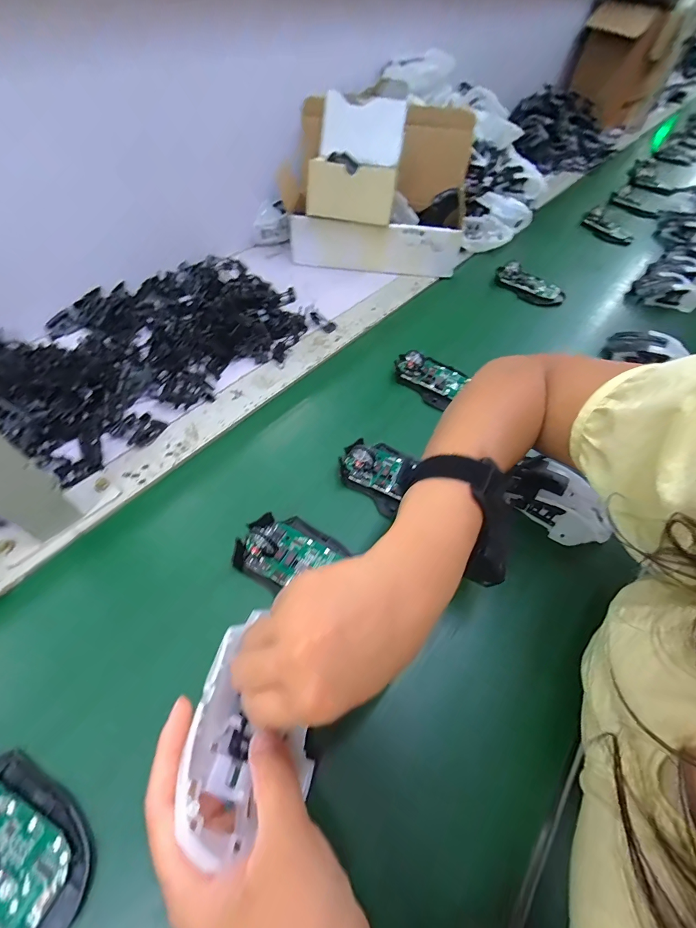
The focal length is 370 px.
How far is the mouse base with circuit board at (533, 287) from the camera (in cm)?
59.3
